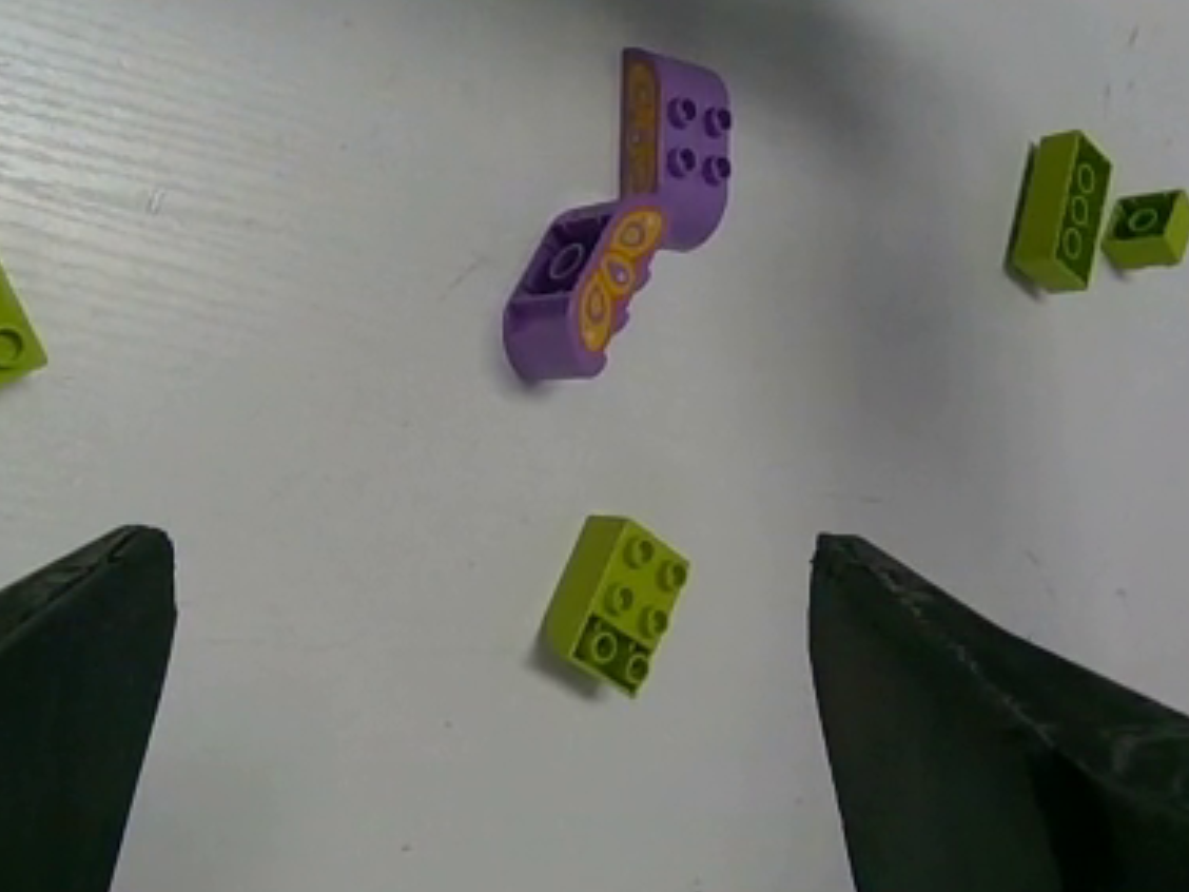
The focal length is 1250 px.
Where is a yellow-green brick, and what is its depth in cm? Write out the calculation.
Pixel: (624, 602)
Opposite edges: (584, 672), (646, 530)
Span in pixels = sqrt((646 - 584)^2 + (672 - 530)^2) = 155 px
Real span: about 4.7 cm
Distance = focal length * real span / span in pixels = 1250 * 4.7 / 155 = 37.9 cm
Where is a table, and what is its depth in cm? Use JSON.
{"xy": [482, 586], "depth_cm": 37.3}
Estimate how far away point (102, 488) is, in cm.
30.4
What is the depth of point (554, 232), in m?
0.389
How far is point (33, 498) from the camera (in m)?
0.294
